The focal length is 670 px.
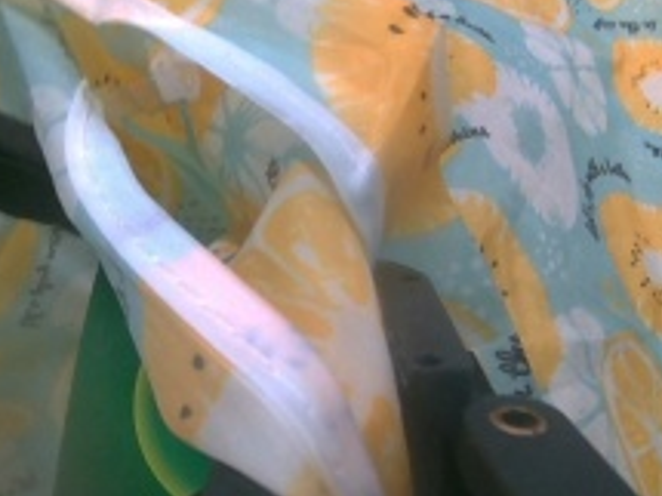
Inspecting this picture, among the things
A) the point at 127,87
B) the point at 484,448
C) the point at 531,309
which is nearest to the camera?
the point at 484,448

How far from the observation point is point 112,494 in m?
0.109

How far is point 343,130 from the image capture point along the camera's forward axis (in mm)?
93

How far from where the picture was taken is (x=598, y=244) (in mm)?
204

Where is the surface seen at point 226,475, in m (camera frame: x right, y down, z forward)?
(-0.010, 0.023, 0.065)

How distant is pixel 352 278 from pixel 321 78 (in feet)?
0.106

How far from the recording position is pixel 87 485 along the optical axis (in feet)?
0.369

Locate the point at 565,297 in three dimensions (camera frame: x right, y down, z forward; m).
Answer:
(0.065, 0.014, 0.188)

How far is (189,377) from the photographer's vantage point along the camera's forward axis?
0.070 m

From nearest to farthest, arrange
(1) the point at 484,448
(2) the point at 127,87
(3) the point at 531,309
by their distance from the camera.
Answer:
1. (1) the point at 484,448
2. (2) the point at 127,87
3. (3) the point at 531,309

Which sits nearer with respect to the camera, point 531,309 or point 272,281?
point 272,281

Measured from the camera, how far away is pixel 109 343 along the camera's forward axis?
0.433 ft

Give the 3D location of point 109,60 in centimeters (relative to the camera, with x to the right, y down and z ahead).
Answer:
(-3.3, -2.8, 9.8)

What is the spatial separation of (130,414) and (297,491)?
6.4 centimetres

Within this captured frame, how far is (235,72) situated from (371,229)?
0.029m

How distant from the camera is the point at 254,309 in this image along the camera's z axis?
0.238ft

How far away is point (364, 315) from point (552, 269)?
0.122m

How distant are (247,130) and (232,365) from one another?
0.129ft

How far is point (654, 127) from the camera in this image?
0.238 metres

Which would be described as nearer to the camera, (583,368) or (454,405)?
(454,405)

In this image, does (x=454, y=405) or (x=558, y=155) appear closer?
(x=454, y=405)

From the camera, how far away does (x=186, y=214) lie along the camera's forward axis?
11.3cm
